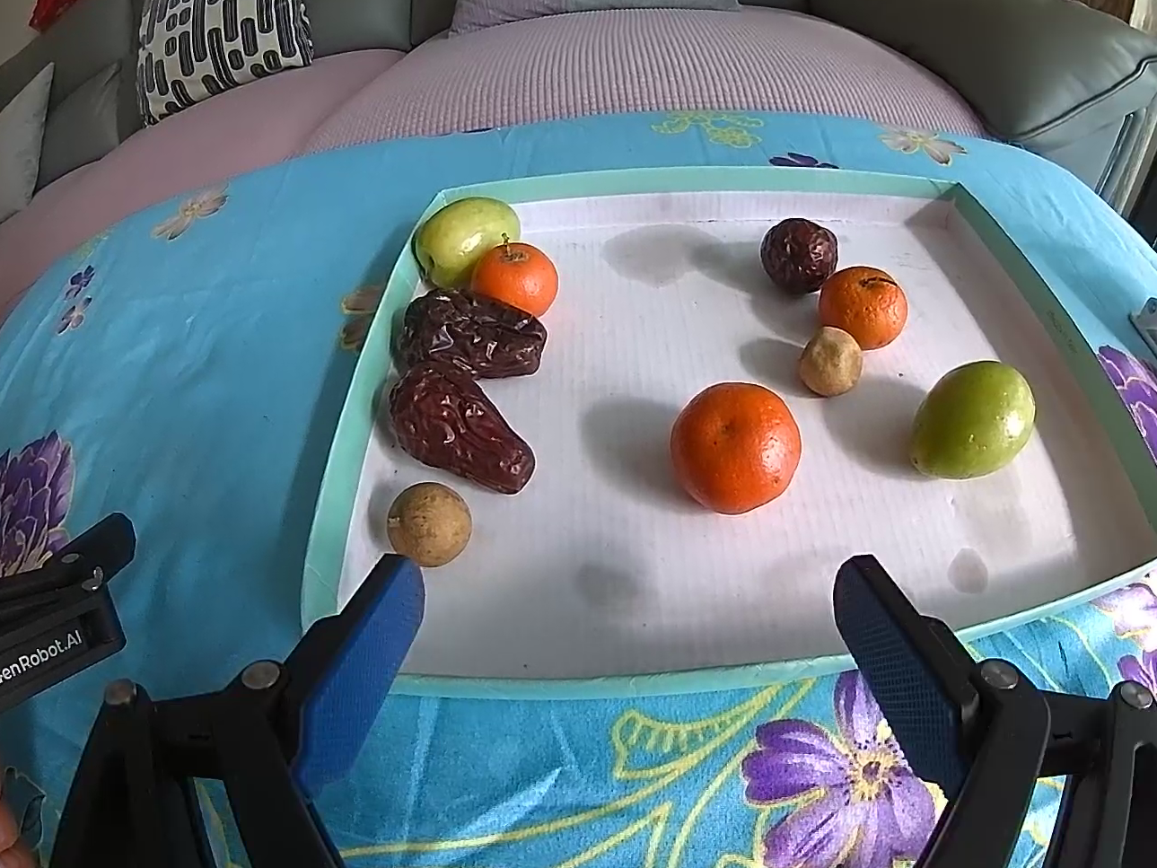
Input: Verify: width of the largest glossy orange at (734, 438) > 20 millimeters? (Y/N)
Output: Y.
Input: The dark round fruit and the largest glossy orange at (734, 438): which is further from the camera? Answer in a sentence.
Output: That's the dark round fruit.
